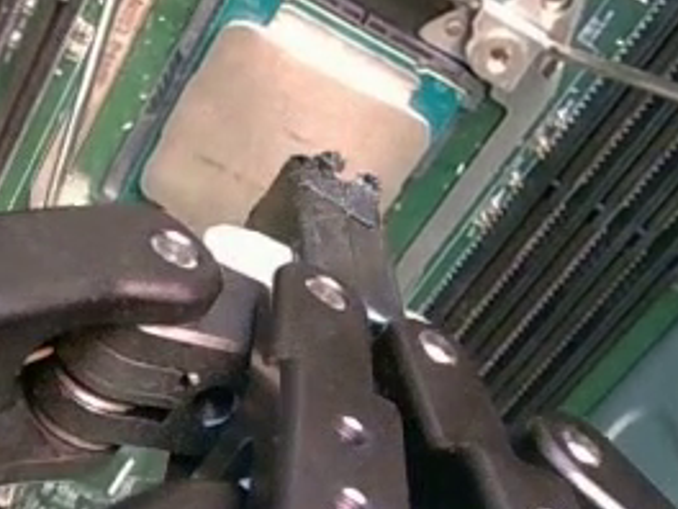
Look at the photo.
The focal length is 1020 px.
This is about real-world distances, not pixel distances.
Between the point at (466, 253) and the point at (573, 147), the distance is 0.030 meters.
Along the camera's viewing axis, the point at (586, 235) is 0.200 meters out.
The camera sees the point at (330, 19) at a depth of 0.176 meters.
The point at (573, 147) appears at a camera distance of 0.192 meters.
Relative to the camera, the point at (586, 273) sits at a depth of 0.206 meters.
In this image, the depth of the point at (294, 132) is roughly 0.182 meters.
